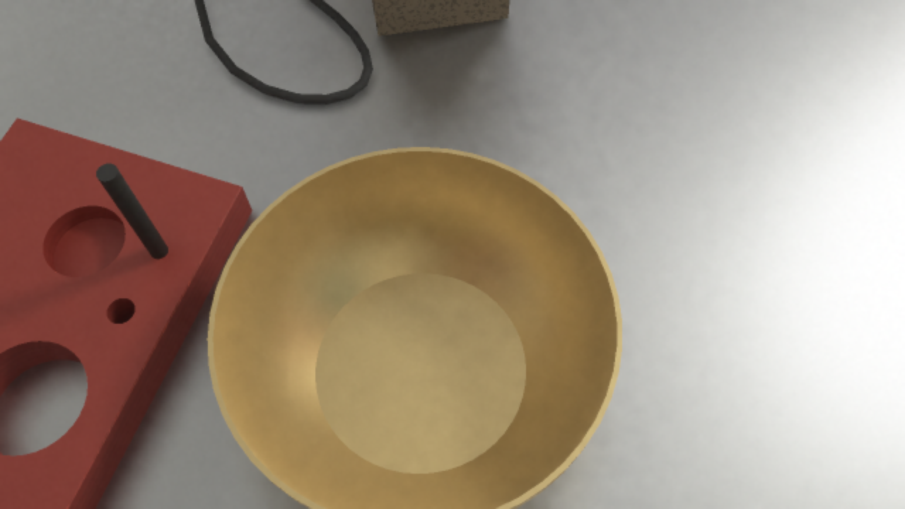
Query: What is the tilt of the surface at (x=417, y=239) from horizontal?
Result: ~47°
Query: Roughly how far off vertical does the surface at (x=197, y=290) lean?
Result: ~0°
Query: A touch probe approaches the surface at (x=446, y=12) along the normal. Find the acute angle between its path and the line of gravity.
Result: ~90°
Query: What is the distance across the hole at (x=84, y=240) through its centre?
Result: ~30 millimetres
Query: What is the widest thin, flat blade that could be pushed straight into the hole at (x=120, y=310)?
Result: ~10 millimetres
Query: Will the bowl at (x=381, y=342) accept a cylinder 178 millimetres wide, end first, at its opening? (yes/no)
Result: No
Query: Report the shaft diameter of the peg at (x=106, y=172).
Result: ~7 millimetres
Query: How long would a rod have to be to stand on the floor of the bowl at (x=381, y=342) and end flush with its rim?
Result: ~45 millimetres
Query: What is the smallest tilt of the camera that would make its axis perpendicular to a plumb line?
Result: ~63°
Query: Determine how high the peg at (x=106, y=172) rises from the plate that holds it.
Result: ~52 millimetres
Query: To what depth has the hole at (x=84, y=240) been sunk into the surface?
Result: ~9 millimetres
